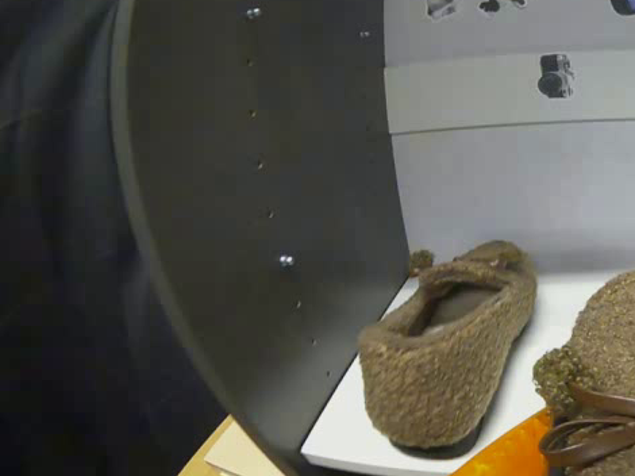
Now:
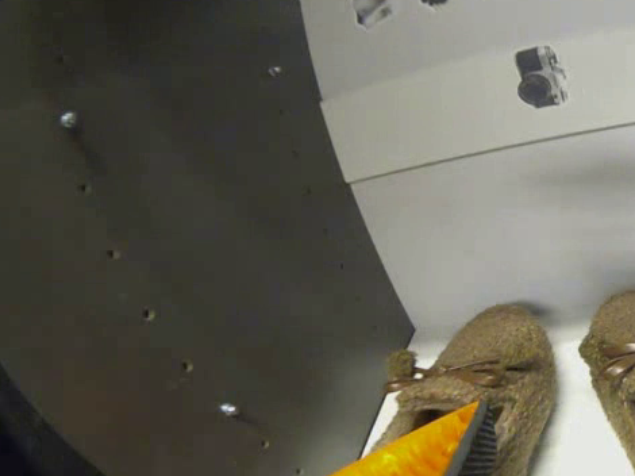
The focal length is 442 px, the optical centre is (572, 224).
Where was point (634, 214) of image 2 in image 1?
[606, 187]
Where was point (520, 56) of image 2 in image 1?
[544, 58]
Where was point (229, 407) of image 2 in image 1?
[287, 259]
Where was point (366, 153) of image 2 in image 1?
[409, 113]
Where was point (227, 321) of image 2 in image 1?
[302, 193]
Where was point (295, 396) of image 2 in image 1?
[327, 271]
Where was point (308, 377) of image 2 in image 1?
[339, 262]
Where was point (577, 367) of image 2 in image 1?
[547, 296]
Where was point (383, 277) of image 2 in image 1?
[398, 215]
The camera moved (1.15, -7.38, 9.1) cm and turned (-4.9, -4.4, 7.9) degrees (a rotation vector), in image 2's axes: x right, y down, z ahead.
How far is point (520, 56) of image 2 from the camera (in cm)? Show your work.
In image 1: (544, 58)
Lens distortion: too large to triangulate
Estimated depth ≈ 27.0 cm
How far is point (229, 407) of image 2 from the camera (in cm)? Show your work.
In image 1: (287, 259)
Lens distortion: too large to triangulate
Estimated depth ≈ 13.8 cm
